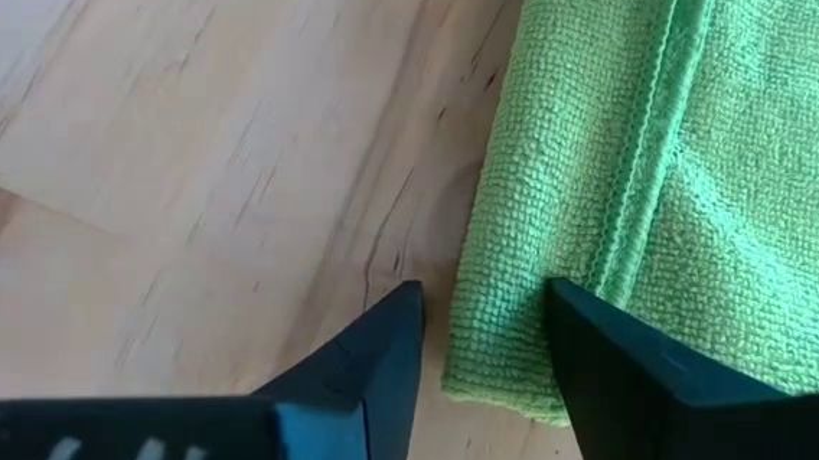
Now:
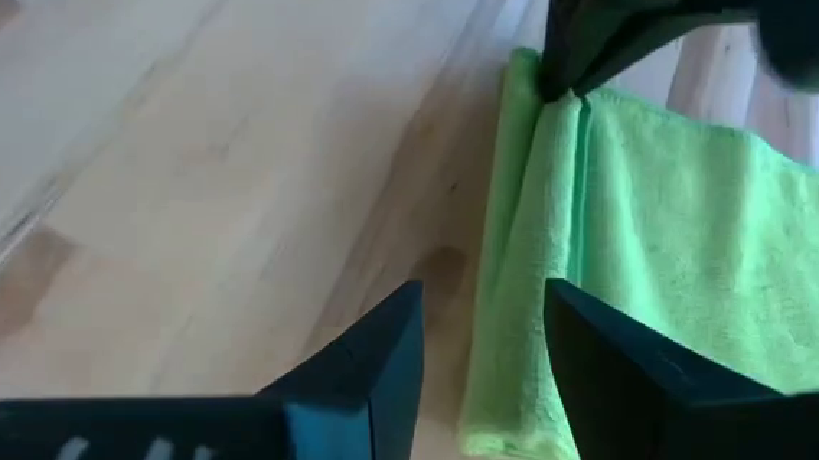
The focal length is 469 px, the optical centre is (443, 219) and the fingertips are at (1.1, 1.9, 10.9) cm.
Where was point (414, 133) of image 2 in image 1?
[429, 14]
